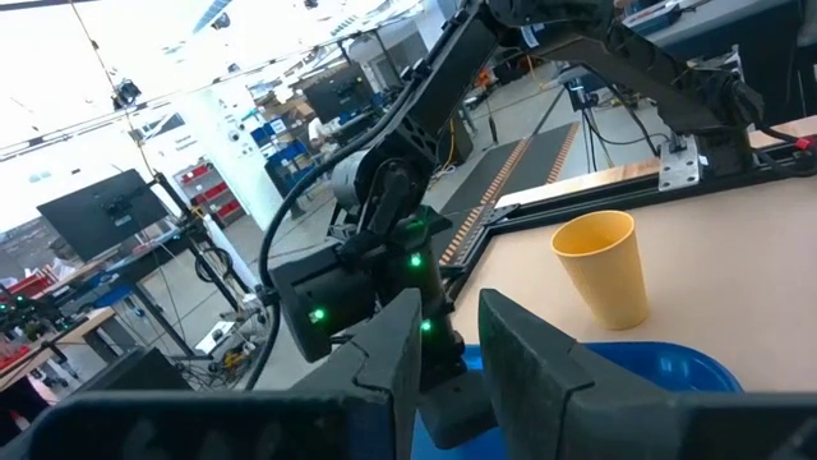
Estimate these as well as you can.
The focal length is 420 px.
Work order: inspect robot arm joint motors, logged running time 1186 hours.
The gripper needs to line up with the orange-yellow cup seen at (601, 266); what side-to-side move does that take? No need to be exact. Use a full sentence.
In the left-right direction, the orange-yellow cup seen at (601, 266) is displaced from the claw by 172 millimeters right.

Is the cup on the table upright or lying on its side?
Upright

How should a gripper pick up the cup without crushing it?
Grip its sides gently

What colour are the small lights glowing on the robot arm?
The small lights are green.

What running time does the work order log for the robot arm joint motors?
1186 hours

